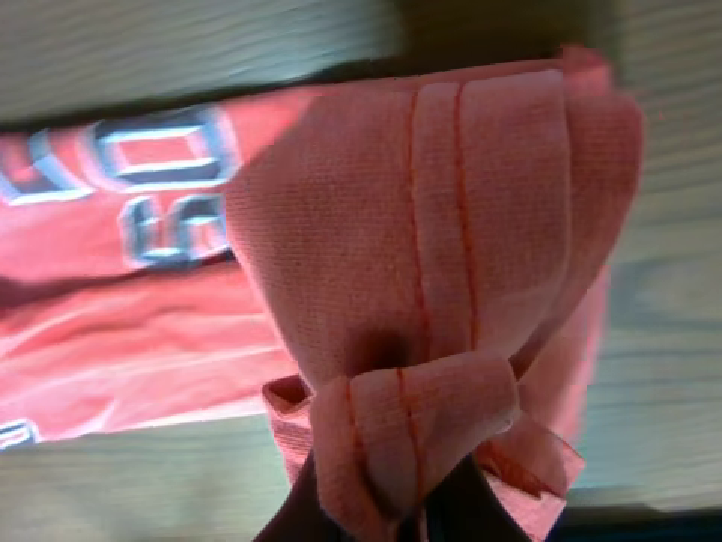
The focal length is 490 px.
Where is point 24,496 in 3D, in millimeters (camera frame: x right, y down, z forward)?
(-224, 151, 338)

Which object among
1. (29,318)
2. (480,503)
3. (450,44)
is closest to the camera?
(480,503)

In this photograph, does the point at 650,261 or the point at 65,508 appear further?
the point at 65,508

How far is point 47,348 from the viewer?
228 millimetres

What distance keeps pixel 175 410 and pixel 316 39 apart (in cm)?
19.3

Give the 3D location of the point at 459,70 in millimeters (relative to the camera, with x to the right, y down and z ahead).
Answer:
(33, -66, 159)

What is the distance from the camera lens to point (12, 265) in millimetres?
217

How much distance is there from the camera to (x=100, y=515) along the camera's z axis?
346 mm

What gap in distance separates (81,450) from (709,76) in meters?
0.363

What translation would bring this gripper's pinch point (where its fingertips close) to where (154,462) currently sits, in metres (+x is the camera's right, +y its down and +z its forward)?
(-0.131, 0.082, 0.209)

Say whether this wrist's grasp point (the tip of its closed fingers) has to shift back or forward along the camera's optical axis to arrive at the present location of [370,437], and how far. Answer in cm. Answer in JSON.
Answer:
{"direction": "back", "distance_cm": 2.9}

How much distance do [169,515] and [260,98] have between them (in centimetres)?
29.9

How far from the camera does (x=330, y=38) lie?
6.19 inches

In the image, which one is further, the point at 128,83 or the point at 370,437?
the point at 128,83

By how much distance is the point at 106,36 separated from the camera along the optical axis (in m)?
0.164

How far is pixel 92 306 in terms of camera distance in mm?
211

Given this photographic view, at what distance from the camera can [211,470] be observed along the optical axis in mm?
304

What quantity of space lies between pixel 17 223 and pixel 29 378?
3.24 inches

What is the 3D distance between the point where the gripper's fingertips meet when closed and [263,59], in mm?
130

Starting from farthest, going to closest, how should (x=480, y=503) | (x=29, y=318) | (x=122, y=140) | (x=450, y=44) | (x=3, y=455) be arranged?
(x=3, y=455) → (x=29, y=318) → (x=122, y=140) → (x=450, y=44) → (x=480, y=503)

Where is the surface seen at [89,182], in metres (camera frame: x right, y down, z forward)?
(-0.103, -0.033, 0.191)

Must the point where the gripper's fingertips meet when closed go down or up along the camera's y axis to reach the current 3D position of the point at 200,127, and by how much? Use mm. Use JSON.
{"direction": "up", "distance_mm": 85}

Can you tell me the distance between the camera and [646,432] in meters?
0.253

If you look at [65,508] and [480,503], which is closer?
[480,503]

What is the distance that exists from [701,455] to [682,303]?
117 mm

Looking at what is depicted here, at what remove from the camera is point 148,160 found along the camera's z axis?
0.182 metres

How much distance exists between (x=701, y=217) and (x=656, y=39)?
0.073m
